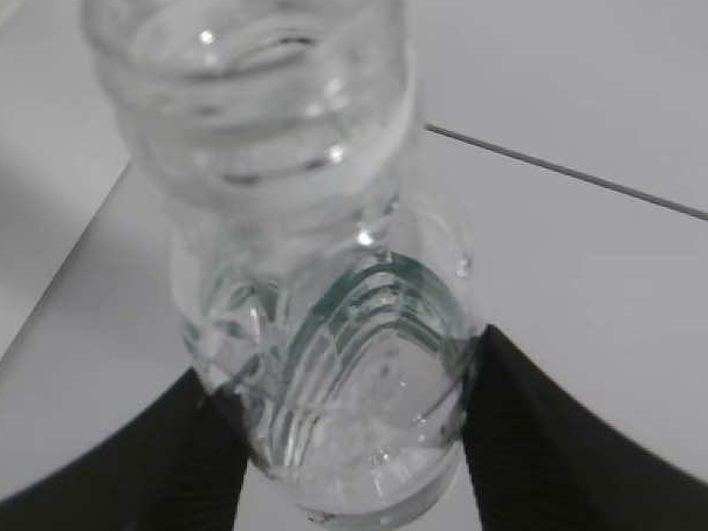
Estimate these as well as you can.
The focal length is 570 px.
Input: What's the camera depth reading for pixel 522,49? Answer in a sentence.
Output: I'd estimate 35.8 centimetres.
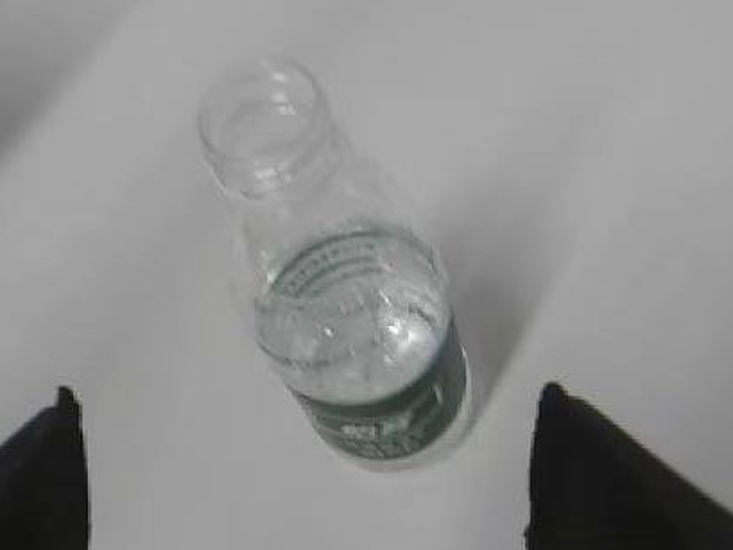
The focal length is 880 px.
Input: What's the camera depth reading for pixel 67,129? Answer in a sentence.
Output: I'd estimate 43.9 centimetres.
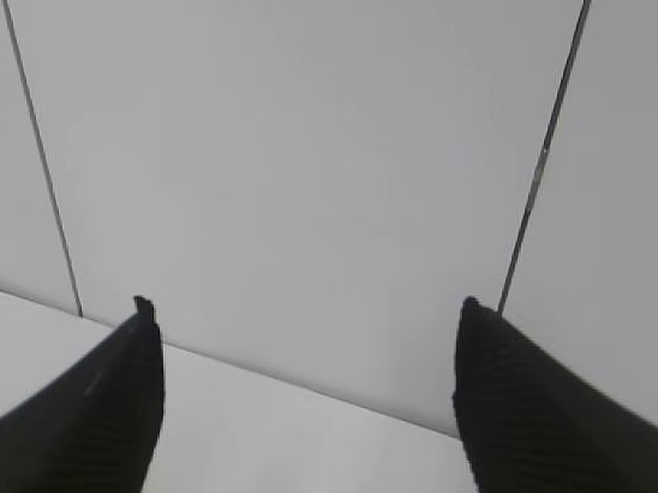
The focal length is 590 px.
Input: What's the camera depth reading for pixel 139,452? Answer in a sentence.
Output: I'd estimate 10.6 centimetres.
